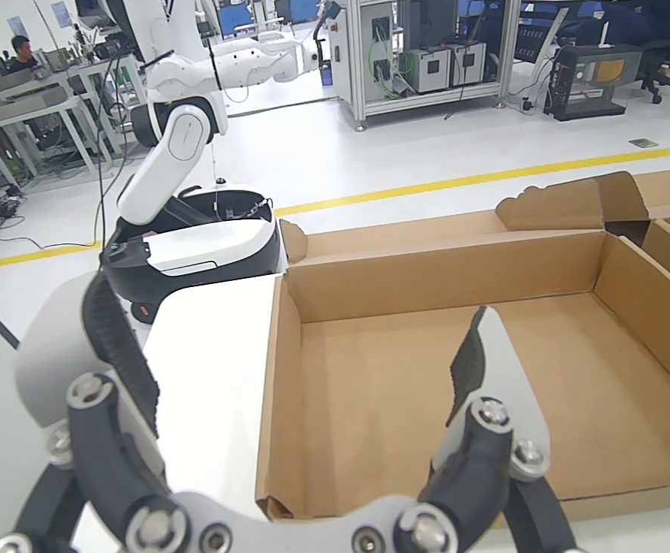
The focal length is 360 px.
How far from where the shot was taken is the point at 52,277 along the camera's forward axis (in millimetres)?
1796

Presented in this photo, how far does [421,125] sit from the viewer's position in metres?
2.811

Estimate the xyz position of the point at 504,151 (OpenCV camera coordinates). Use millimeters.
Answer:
(1048, -776, 2367)

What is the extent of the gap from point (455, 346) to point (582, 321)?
120 millimetres

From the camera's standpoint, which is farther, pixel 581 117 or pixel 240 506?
pixel 581 117

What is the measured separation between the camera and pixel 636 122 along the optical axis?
252.4 centimetres

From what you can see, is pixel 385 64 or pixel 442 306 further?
pixel 385 64

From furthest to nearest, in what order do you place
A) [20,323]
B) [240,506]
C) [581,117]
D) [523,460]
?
1. [581,117]
2. [20,323]
3. [240,506]
4. [523,460]

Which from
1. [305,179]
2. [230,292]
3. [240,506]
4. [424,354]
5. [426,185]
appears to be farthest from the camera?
[305,179]

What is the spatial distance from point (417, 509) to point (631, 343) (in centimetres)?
35.9

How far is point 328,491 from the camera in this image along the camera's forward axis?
247mm

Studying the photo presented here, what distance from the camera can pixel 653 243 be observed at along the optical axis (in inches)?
14.18

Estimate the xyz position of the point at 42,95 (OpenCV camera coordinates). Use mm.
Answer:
(-2305, -1448, 2545)

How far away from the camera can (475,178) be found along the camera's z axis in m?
2.146

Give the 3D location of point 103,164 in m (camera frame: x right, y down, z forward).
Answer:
(-2.122, -1.036, 3.068)

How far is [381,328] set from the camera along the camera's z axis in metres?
0.368

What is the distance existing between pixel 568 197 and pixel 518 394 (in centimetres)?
38.9

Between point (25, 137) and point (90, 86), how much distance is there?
0.845 m

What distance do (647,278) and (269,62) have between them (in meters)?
0.952

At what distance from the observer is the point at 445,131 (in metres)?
2.670

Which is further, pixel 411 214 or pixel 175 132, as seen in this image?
pixel 411 214

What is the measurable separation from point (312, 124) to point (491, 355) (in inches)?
129.93

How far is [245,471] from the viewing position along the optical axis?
272mm
